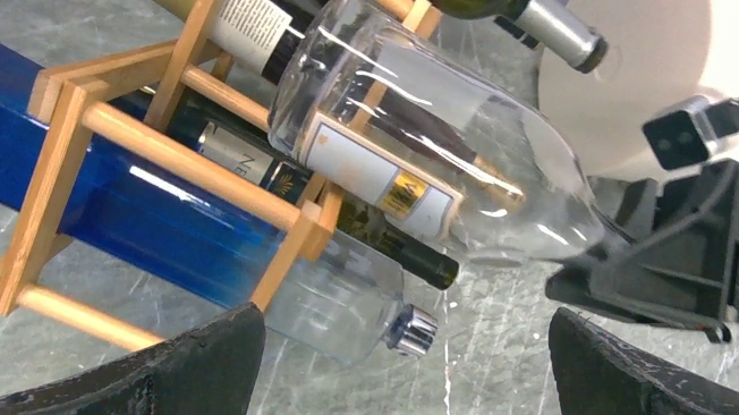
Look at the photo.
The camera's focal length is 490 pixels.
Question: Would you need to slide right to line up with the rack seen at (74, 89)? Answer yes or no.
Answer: no

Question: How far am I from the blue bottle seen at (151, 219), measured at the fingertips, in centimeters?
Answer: 19.0 centimeters

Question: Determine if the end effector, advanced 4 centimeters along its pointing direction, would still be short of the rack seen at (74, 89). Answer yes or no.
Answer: yes

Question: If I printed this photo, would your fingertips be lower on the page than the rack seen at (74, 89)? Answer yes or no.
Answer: yes

